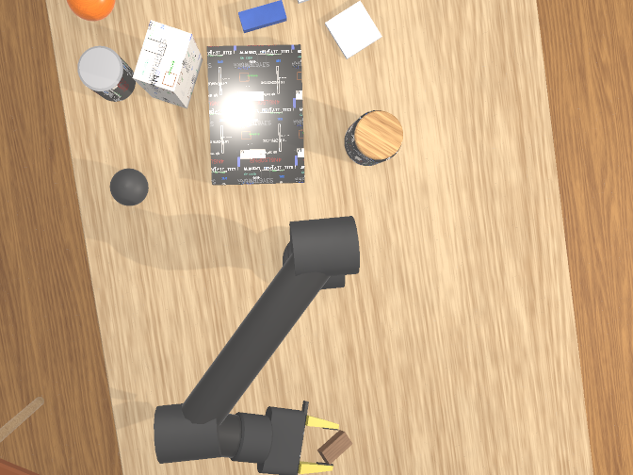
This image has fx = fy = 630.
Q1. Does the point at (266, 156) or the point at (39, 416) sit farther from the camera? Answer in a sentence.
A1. The point at (39, 416) is more distant.

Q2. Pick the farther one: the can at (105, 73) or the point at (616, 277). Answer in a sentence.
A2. The point at (616, 277) is farther.

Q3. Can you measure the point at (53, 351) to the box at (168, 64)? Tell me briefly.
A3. Around 1280 millimetres.

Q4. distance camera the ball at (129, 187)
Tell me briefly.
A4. Around 1073 millimetres.

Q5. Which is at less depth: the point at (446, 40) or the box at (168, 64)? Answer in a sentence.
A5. The box at (168, 64) is closer.

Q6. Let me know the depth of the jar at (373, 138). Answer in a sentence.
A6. The camera is 1044 millimetres from the jar at (373, 138).

